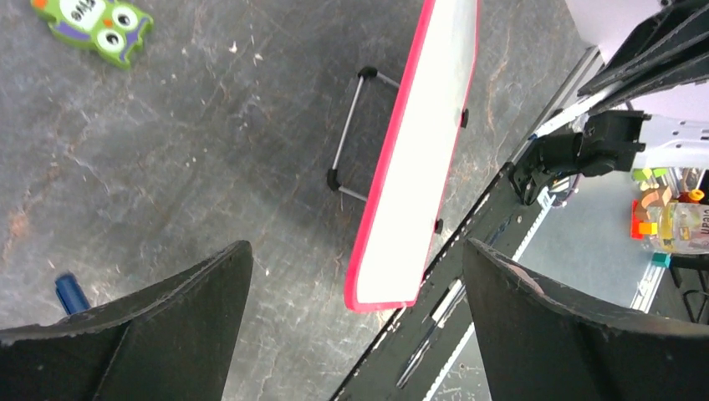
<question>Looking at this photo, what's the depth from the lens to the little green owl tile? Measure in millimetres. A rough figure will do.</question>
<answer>Looks like 284mm.</answer>
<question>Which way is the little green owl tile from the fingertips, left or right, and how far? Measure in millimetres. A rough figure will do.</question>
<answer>202mm left to line up with the little green owl tile.</answer>
